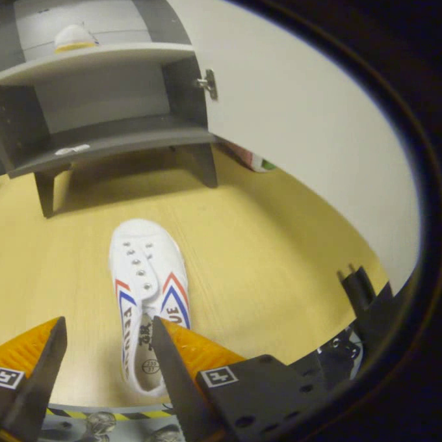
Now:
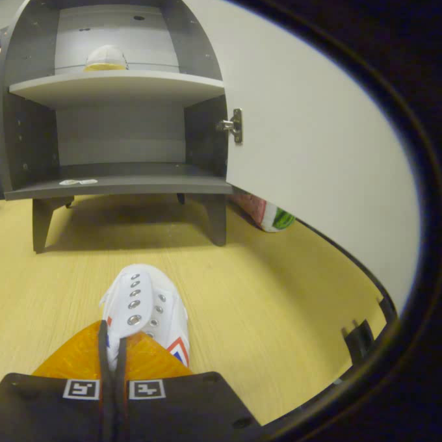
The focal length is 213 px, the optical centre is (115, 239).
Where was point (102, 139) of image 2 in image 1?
[85, 103]
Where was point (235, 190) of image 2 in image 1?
[218, 139]
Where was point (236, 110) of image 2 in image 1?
[209, 71]
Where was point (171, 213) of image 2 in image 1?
[163, 161]
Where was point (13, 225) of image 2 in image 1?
[18, 196]
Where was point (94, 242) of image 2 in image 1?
[98, 200]
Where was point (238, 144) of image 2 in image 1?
[214, 100]
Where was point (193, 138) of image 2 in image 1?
[173, 91]
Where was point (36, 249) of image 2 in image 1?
[46, 215]
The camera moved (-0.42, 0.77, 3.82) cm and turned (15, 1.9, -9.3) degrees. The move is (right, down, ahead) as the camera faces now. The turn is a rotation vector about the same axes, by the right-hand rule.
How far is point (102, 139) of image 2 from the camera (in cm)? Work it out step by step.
Match in image 1: (85, 103)
Lens distortion: too large to triangulate
Depth by eye: about 46.6 cm
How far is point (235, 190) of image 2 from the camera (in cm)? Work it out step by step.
Match in image 1: (218, 139)
Lens distortion: too large to triangulate
Depth by eye: about 26.9 cm
